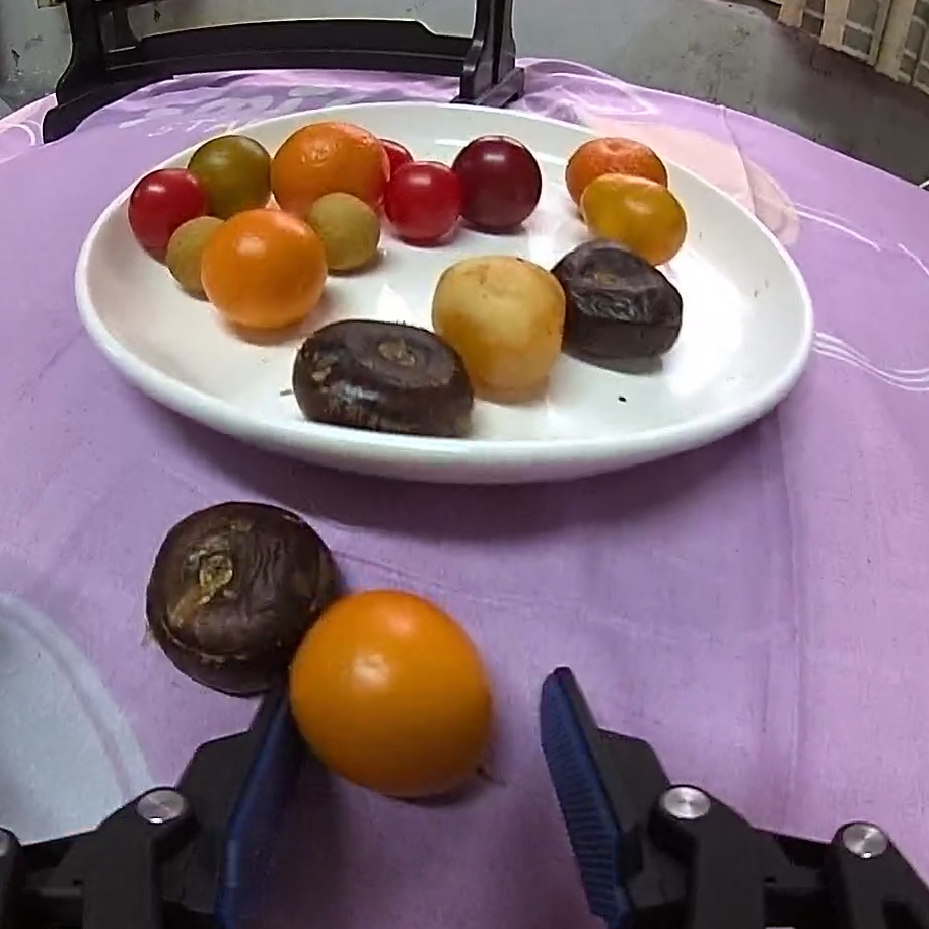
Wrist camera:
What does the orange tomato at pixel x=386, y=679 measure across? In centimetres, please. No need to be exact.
4 centimetres

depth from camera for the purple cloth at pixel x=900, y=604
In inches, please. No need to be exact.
5 inches

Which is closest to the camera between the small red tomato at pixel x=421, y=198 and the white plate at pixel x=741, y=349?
The white plate

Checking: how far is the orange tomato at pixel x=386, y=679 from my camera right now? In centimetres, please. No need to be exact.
10 centimetres

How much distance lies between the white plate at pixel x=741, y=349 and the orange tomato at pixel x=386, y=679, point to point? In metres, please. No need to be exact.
0.16 metres

